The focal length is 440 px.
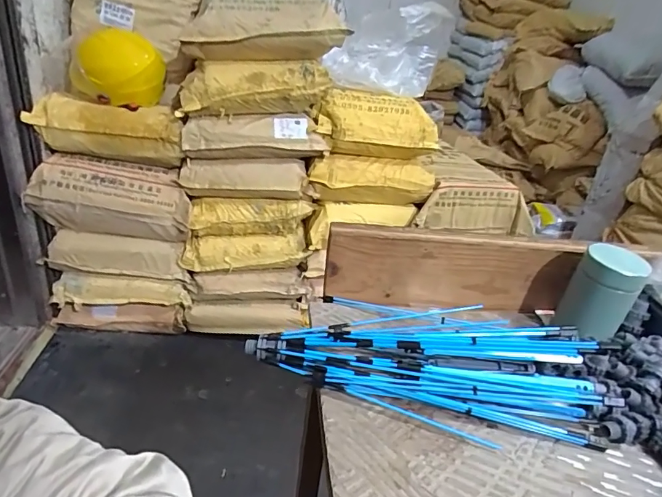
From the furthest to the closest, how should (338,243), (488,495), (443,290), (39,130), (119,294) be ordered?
(119,294) → (39,130) → (443,290) → (338,243) → (488,495)

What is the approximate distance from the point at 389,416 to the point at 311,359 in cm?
8.4

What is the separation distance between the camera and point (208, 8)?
1183mm

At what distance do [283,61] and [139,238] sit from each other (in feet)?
2.30

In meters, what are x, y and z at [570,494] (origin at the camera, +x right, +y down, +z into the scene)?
(0.183, 0.188, 0.338)

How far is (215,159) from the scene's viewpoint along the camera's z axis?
1320 millimetres

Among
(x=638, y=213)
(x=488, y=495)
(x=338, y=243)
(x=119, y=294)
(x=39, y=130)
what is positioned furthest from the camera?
(x=638, y=213)

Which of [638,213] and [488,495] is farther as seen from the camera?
[638,213]

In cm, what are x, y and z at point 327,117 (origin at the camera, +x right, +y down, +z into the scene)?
(-1.0, -39.9, 134.4)

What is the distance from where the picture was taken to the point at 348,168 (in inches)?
55.59

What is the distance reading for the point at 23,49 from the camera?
115.0 cm

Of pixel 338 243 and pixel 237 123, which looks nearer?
pixel 338 243

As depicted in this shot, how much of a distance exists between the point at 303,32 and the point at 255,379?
1.03m

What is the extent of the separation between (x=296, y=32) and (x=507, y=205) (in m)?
0.86

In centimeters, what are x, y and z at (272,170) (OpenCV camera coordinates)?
(-18.1, -24.0, 136.2)

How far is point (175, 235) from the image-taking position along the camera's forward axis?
4.618 ft

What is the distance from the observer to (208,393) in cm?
137.8

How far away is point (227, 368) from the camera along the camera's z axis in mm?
1432

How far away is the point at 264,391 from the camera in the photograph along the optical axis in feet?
4.50

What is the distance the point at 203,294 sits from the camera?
4.881 ft

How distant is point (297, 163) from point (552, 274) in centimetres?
96.6

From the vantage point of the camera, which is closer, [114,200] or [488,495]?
[488,495]

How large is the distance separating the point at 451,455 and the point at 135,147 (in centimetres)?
123.7
